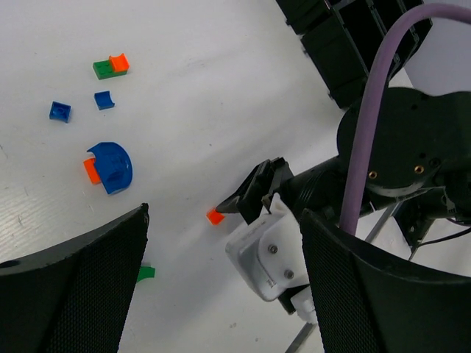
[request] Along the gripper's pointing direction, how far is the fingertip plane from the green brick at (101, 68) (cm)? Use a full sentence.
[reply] The gripper's remaining advance to be level with the green brick at (101, 68) is 20.5cm.
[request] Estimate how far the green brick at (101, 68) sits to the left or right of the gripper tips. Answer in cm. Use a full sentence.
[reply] The sideways correction needed to align the end effector with the green brick at (101, 68) is 14.0cm to the left.
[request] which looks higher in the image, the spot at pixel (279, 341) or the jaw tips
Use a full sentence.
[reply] The jaw tips are higher in the image.
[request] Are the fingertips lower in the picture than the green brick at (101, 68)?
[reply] Yes.
